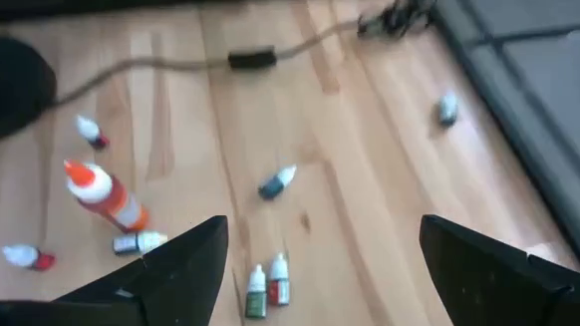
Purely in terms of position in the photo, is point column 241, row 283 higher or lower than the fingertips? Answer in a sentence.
Point column 241, row 283 is lower in the photo.

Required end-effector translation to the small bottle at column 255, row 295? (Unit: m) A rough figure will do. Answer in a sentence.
Relative to the gripper's fingertips, the small bottle at column 255, row 295 is positioned 0.05 meters left, 0.15 meters down and 0.15 meters forward.

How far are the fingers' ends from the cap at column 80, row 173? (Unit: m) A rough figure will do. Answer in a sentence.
The cap at column 80, row 173 sits 0.22 meters from the gripper's fingertips.

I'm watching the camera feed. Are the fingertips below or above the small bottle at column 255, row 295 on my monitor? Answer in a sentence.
The fingertips appear above the small bottle at column 255, row 295 in the frame.

